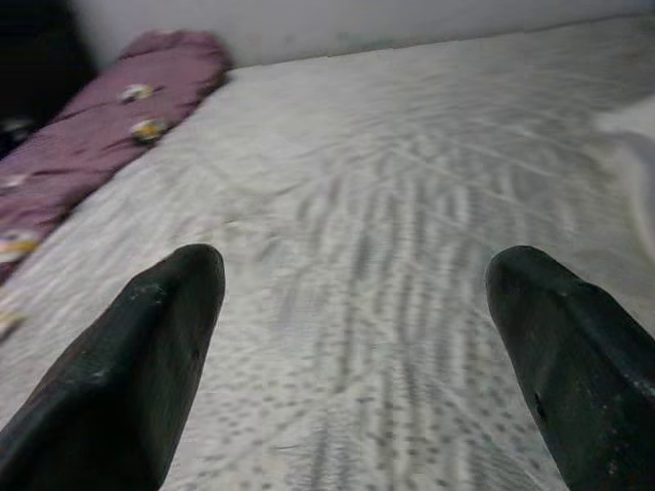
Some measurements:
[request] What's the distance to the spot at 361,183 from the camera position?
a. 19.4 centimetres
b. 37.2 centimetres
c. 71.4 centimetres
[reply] c.
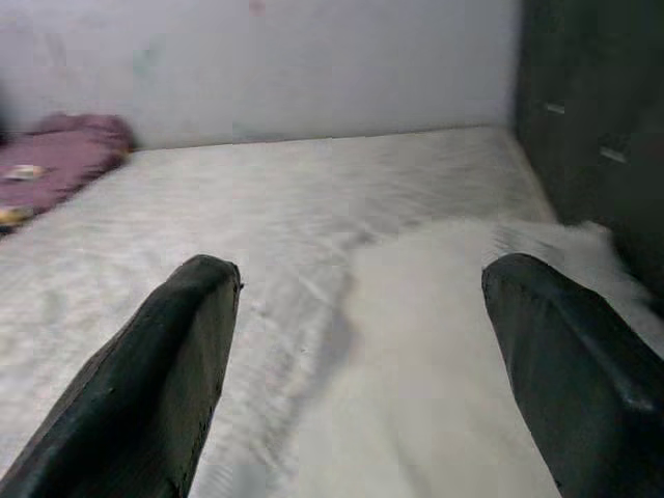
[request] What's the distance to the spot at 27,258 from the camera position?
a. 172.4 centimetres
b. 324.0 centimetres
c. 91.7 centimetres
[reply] c.
